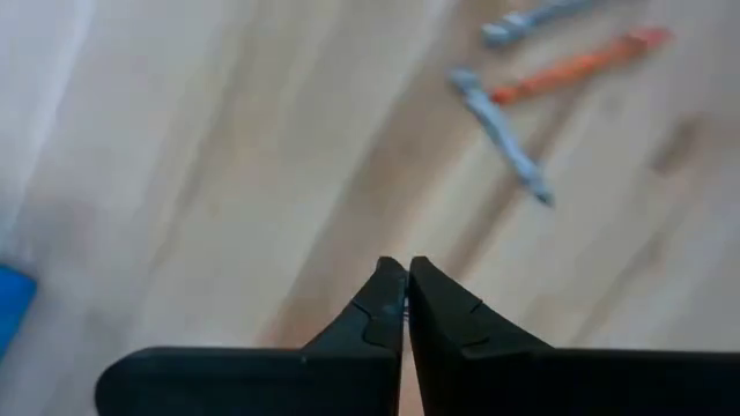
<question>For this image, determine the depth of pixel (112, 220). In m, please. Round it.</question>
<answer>Looks like 0.19 m.</answer>
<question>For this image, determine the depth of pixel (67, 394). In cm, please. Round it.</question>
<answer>It's 21 cm away.</answer>
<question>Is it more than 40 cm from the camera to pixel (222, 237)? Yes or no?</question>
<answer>No</answer>
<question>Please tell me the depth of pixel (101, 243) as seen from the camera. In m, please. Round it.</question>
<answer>It's roughly 0.19 m from the lens.</answer>
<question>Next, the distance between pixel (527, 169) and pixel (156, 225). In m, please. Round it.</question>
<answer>Around 0.20 m, point to point.</answer>
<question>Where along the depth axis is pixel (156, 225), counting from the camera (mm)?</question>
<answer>Maybe 192 mm.</answer>
